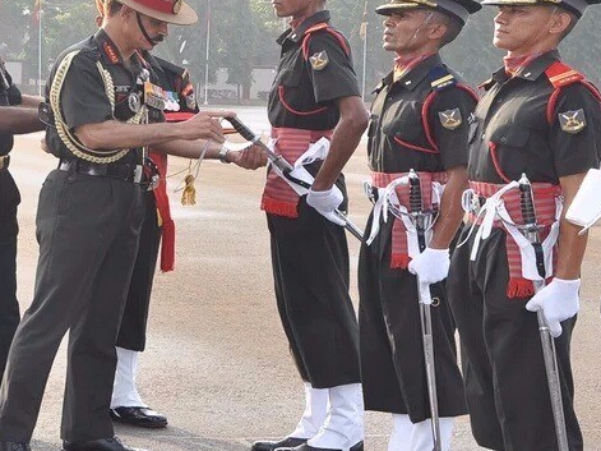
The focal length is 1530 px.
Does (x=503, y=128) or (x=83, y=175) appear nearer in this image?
(x=503, y=128)

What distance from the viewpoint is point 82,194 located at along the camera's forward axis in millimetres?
6362

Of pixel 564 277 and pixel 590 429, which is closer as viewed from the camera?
pixel 564 277

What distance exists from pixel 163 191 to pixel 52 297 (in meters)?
1.02

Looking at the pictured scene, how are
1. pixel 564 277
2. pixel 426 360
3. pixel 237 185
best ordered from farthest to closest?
pixel 237 185 → pixel 426 360 → pixel 564 277

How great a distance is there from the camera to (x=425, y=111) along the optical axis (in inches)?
228

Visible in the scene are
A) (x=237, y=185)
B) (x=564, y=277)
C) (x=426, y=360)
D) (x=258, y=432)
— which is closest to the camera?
(x=564, y=277)

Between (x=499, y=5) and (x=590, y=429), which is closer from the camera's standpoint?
(x=499, y=5)

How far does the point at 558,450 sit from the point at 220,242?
32.9 ft

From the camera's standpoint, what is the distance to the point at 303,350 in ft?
22.3

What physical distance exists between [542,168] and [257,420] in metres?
2.90

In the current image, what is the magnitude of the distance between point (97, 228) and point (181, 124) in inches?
22.9

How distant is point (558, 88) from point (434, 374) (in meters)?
1.33

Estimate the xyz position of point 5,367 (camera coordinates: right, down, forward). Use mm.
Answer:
(-1312, 630, 6778)

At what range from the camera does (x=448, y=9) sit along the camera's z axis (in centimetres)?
601

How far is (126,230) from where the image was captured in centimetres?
656

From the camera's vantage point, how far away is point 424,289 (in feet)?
18.7

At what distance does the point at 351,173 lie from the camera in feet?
80.9

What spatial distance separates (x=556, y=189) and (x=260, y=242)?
10033 mm

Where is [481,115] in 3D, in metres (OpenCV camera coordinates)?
(0.62, -0.37, 5.29)

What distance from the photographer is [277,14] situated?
731cm

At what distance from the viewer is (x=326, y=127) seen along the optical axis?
21.9 ft

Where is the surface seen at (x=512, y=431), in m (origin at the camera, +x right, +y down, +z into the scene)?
(0.71, 0.69, 5.12)
